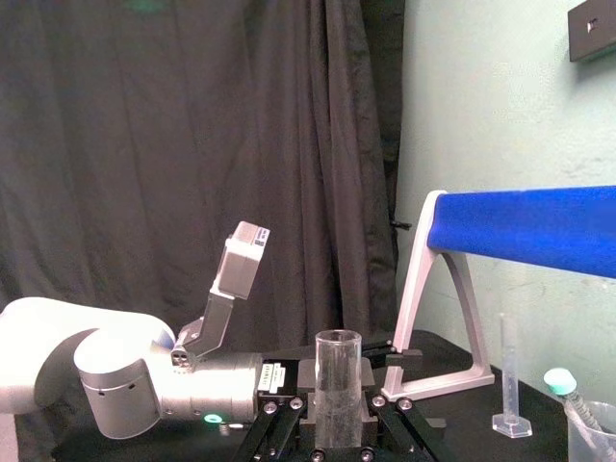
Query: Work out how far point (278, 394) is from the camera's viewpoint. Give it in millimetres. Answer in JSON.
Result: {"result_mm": 308}
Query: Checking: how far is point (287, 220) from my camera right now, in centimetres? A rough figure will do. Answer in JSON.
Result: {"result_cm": 107}
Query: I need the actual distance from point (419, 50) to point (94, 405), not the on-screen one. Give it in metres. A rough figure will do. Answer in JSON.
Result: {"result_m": 1.17}
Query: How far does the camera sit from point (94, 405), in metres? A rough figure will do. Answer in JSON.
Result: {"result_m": 0.29}
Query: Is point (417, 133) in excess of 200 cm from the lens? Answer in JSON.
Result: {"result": false}
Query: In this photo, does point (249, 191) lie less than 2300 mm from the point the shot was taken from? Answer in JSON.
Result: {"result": true}
